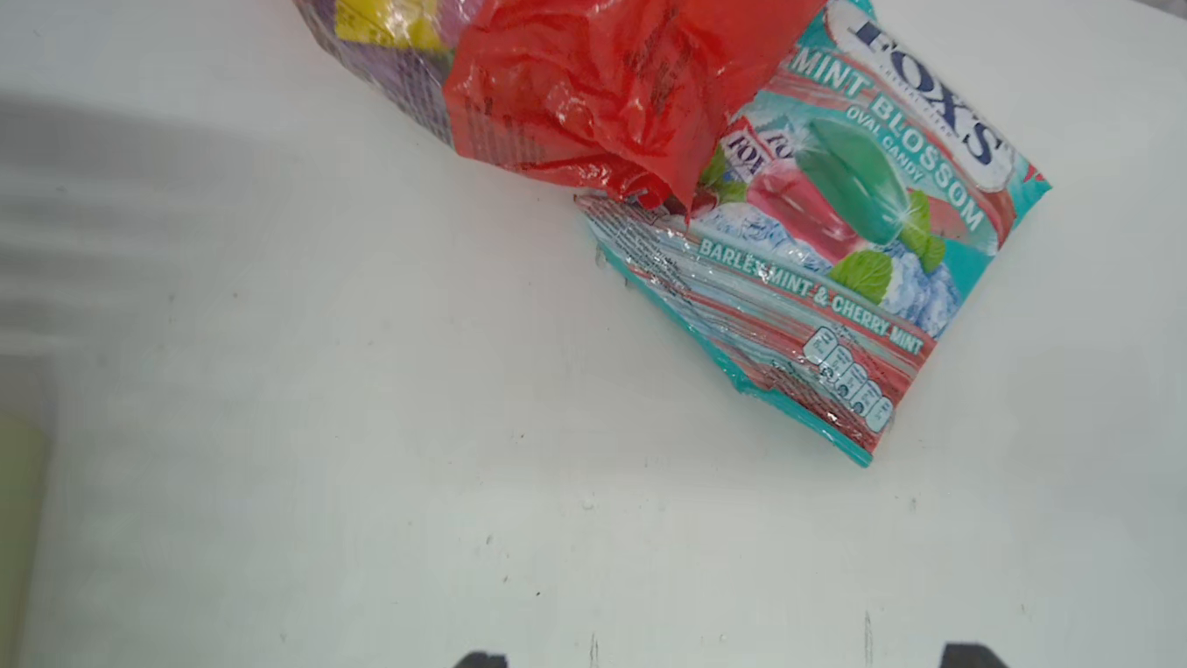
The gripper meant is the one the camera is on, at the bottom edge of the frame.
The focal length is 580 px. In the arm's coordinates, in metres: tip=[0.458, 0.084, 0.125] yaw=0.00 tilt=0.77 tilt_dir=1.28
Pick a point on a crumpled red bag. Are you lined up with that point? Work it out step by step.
Crumpled red bag: pixel (576, 14)
Going straight down, the gripper lands at: (597, 583)
Error right in the picture ≈ -0.022 m
Error up in the picture ≈ 0.146 m
Picture right, in the arm's axes = (cos(yaw), sin(yaw)) = (cos(0.00), sin(0.00)) = (1.000, 0.000)
Picture up, in the arm's axes = (-sin(yaw), cos(yaw)) = (0.000, 1.000)
Move = error right * picture right + error up * picture up = -0.022 * (1.000, 0.000) + 0.146 * (0.000, 1.000) = (-0.022, 0.146) m
Goal = tip + move = (0.458, 0.084) + (-0.022, 0.146) = (0.436, 0.230) m
Distance to move = sqrt((-0.022)^2 + 0.146^2) = 0.148 m
Lined up (within 0.02 m)? 0.148 >= 0.02, so no
